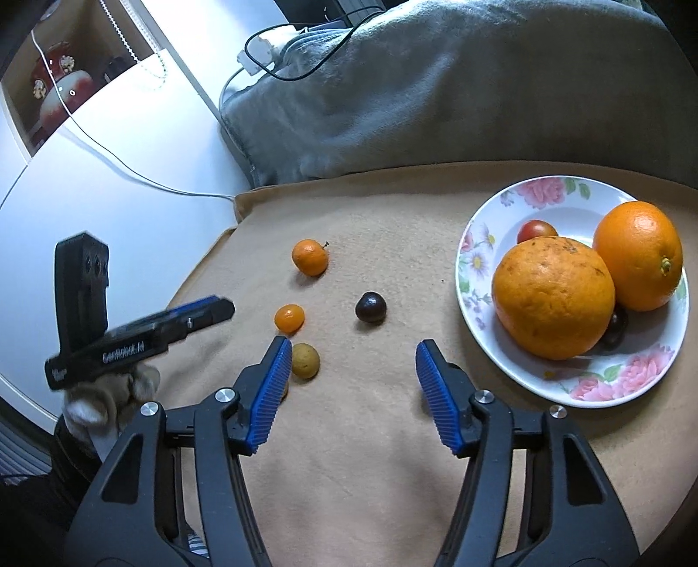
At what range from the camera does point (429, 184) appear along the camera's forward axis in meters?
0.27

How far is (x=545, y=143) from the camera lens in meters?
0.17

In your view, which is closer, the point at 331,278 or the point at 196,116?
the point at 331,278

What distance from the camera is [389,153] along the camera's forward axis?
26.9 centimetres

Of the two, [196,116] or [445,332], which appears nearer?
[445,332]

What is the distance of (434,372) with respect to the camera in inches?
3.80

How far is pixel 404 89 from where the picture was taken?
0.679 feet

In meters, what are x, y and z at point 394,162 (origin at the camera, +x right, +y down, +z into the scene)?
(0.049, -0.129, 0.283)

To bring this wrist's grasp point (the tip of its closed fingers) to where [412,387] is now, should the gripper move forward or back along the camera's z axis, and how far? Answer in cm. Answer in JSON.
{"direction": "forward", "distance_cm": 2.8}

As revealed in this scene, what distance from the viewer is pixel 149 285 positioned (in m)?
0.35

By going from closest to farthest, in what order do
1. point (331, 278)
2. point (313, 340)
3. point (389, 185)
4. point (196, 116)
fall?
1. point (313, 340)
2. point (331, 278)
3. point (389, 185)
4. point (196, 116)

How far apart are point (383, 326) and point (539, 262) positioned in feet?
0.40

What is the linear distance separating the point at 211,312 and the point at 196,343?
15.4cm

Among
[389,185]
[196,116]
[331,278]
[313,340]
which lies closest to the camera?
[313,340]

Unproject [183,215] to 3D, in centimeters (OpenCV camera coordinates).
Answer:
(-28.2, -10.2, 37.9)

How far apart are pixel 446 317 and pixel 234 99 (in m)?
0.45

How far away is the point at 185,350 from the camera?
0.29 meters

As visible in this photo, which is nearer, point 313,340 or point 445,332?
point 445,332

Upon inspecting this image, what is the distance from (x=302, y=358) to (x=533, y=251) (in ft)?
0.54

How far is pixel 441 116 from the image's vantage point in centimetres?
20.6

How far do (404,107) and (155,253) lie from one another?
41.1 centimetres

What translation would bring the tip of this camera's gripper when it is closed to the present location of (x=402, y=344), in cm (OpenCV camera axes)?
(3.4, 1.1, 5.0)

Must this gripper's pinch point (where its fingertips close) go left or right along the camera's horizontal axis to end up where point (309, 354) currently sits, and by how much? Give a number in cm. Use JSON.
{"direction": "left", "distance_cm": 3.2}

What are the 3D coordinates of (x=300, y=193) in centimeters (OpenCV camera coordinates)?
(-7.8, -12.7, 39.5)

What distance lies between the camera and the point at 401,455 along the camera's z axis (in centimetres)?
12.9

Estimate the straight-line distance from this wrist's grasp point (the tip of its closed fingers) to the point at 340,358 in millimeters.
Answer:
72

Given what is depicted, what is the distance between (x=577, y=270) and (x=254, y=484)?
24.2cm
